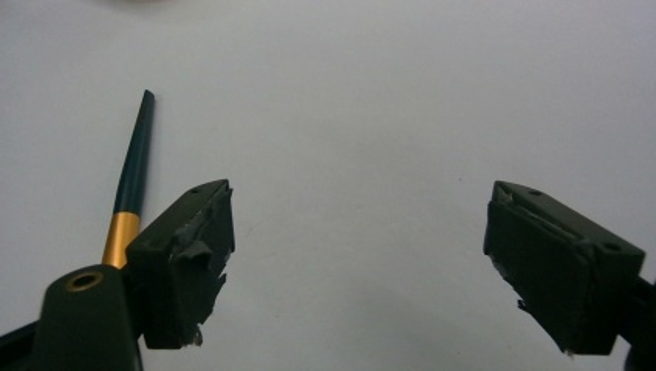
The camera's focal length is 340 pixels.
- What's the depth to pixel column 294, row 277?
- ~6.2 inches
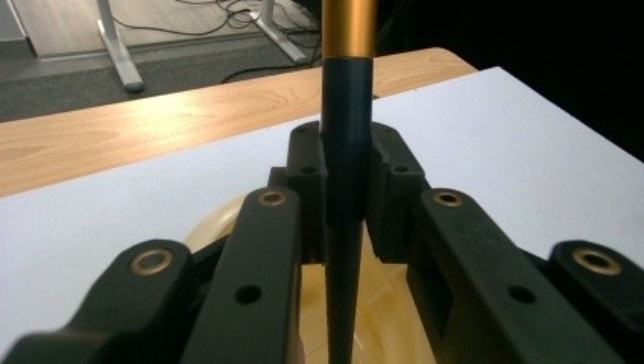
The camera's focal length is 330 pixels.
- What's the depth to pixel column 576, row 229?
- ~11.5 inches
